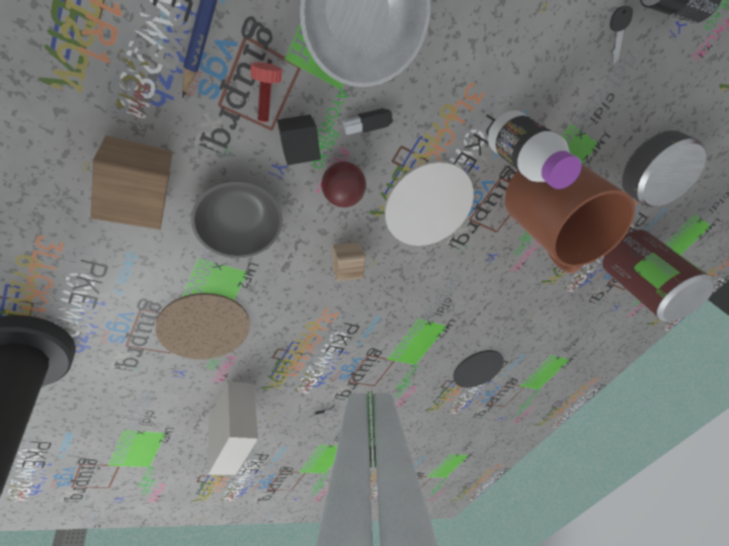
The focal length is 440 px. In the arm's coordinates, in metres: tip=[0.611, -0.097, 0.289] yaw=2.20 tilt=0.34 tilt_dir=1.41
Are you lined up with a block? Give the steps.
Block: pixel (299, 140)
Spot straight below the gripper: (285, 144)
Gap right in the picture ≈ 0.012 m
Gap up in the picture ≈ 0.003 m
Picture right, in the arm's axes = (cos(yaw), sin(yaw)) = (cos(2.20), sin(2.20)) = (-0.589, 0.808)
Picture up, in the arm's axes = (-sin(yaw), cos(yaw)) = (-0.808, -0.589)
Move = gap right * picture right + gap up * picture up = 0.012 * (-0.589, 0.808) + 0.003 * (-0.808, -0.589) = (-0.009, 0.008) m
Target = tip + move = (0.611, -0.097) + (-0.009, 0.008) = (0.602, -0.089) m
Distance to move = sqrt((-0.009)^2 + 0.008^2) = 0.012 m
Lined up (within 0.02 m)? 0.012 < 0.02, so yes
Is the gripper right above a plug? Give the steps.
Plug: pixel (369, 121)
Spot straight below the gripper: (285, 144)
Gap right in the picture ≈ 0.077 m
Gap up in the picture ≈ 0.004 m
Picture right, in the arm's axes = (cos(yaw), sin(yaw)) = (cos(2.20), sin(2.20)) = (-0.589, 0.808)
Picture up, in the arm's axes = (-sin(yaw), cos(yaw)) = (-0.808, -0.589)
Move = gap right * picture right + gap up * picture up = 0.077 * (-0.589, 0.808) + 0.004 * (-0.808, -0.589) = (-0.049, 0.060) m
Target = tip + move = (0.611, -0.097) + (-0.049, 0.060) = (0.562, -0.037) m
Distance to move = sqrt((-0.049)^2 + 0.060^2) = 0.077 m
Lined up (within 0.02 m)? 0.077 >= 0.02, so no
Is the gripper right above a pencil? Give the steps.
Pencil: pixel (197, 41)
Spot straight below the gripper: (285, 144)
Gap right in the picture ≈ -0.051 m
Gap up in the picture ≈ 0.078 m
Picture right, in the arm's axes = (cos(yaw), sin(yaw)) = (cos(2.20), sin(2.20)) = (-0.589, 0.808)
Picture up, in the arm's axes = (-sin(yaw), cos(yaw)) = (-0.808, -0.589)
Move = gap right * picture right + gap up * picture up = -0.051 * (-0.589, 0.808) + 0.078 * (-0.808, -0.589) = (-0.033, -0.087) m
Target = tip + move = (0.611, -0.097) + (-0.033, -0.087) = (0.578, -0.184) m
Distance to move = sqrt((-0.033)^2 + (-0.087)^2) = 0.093 m
Lined up (within 0.02 m)? 0.093 >= 0.02, so no
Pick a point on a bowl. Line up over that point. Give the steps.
Bowl: pixel (236, 219)
Spot straight below the gripper: (285, 144)
Gap right in the picture ≈ -0.056 m
Gap up in the picture ≈ -0.078 m
Picture right, in the arm's axes = (cos(yaw), sin(yaw)) = (cos(2.20), sin(2.20)) = (-0.589, 0.808)
Picture up, in the arm's axes = (-sin(yaw), cos(yaw)) = (-0.808, -0.589)
Move = gap right * picture right + gap up * picture up = -0.056 * (-0.589, 0.808) + (-0.078) * (-0.808, -0.589) = (0.096, 0.001) m
Target = tip + move = (0.611, -0.097) + (0.096, 0.001) = (0.707, -0.096) m
Distance to move = sqrt(0.096^2 + 0.001^2) = 0.096 m
Lined up to begin with (within 0.02 m)? 0.096 >= 0.02, so no
